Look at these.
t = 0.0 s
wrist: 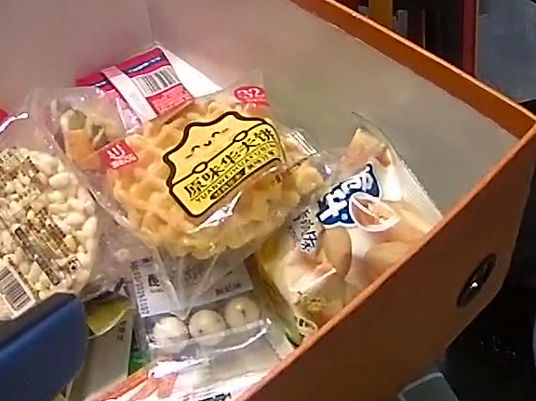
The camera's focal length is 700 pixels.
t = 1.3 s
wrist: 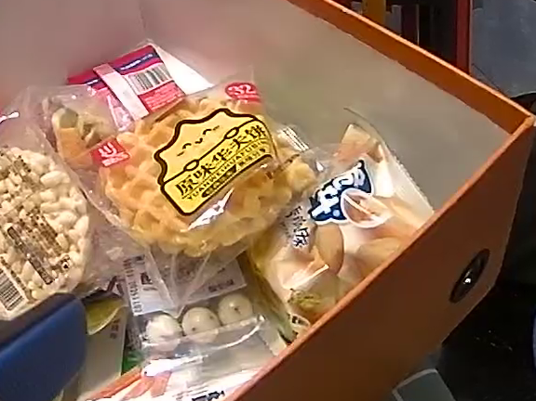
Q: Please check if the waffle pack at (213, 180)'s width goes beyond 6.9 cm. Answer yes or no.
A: yes
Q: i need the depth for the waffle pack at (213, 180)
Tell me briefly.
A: Maybe 28.3 cm.
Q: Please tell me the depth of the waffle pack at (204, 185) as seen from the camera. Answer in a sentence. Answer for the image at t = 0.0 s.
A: It's 28.8 cm away.
